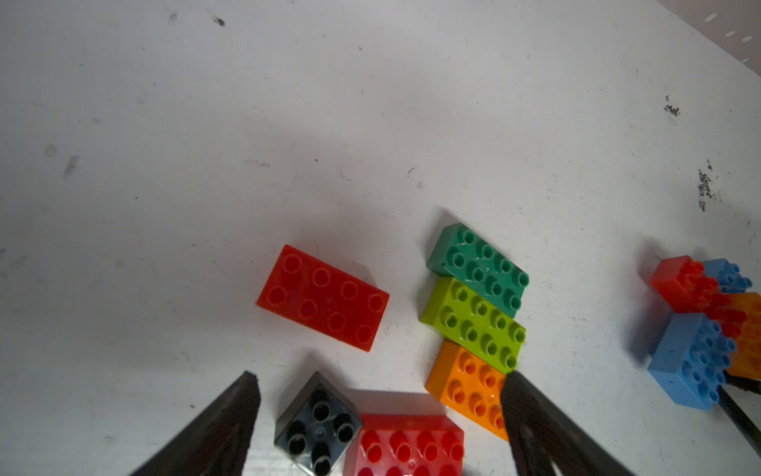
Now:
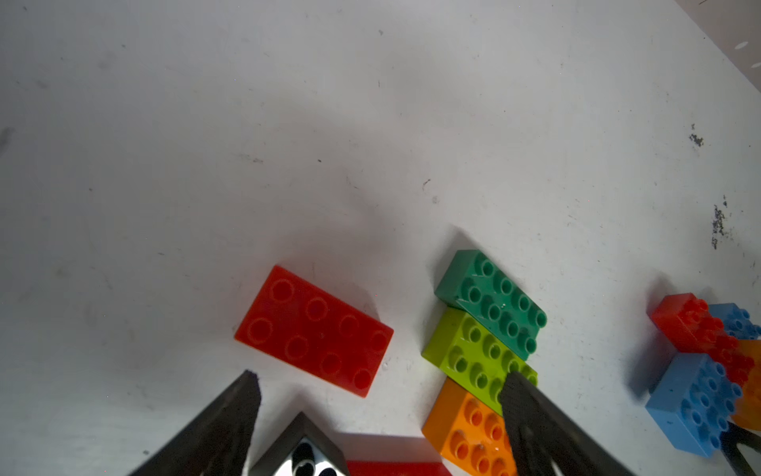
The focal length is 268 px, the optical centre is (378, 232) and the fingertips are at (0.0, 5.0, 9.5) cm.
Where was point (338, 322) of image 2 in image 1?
[340, 287]
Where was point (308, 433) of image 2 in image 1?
[322, 387]
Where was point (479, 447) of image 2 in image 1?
[475, 395]
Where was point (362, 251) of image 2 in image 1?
[358, 233]
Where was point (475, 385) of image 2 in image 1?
[466, 338]
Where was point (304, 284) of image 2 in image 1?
[310, 258]
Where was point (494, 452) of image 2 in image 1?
[490, 399]
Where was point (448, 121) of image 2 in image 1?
[426, 117]
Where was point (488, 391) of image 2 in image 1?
[478, 344]
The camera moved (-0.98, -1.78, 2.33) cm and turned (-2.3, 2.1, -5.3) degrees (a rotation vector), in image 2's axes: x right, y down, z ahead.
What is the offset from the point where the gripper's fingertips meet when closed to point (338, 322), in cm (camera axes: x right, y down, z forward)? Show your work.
Match in image 1: (340, 287)
Lens distortion: small
Without the rotation = (340, 287) rotated by (2.3, -2.1, 5.3) degrees = (326, 272)
Parallax in y = 272 − 322 = -50 px
Pixels from centre = 272 − 232 = 40 px
Depth = (focal length × move down − pixels from centre × move ahead) / parallax = (268 × (-1.78) − 40 × 2.33) / (-50) = (-477.04 − 93.2) / (-50) = -570.24 / (-50) = 11.4 cm
Right of the camera ≈ -1.7 cm
Down from the camera ≈ 3.6 cm
Offset = (right, down, depth) − fingertips = (-1.7, 3.6, 11.4) − (0.0, 5.0, 9.5) = (-1.7, -1.4, 1.9) cm
Between the fingers? no
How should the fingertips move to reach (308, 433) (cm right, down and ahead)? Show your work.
Match in image 1: (322, 387)
Lens distortion: small
Without the rotation = (322, 387) rotated by (2.3, -2.1, 5.3) degrees = (300, 368)
Parallax in y = 368 − 433 = -65 px
Pixels from centre = 368 − 232 = 136 px
Depth = (focal length × move down − pixels from centre × move ahead) / parallax = (268 × (-1.78) − 136 × 2.33) / (-65) = (-477.04 − 316.88) / (-65) = -793.92 / (-65) = 12.2 cm
Right of the camera ≈ -3.2 cm
Down from the camera ≈ 8.6 cm
Offset = (right, down, depth) − fingertips = (-3.2, 8.6, 12.2) − (0.0, 5.0, 9.5) = (-3.2, 3.6, 2.7) cm
Between the fingers? no
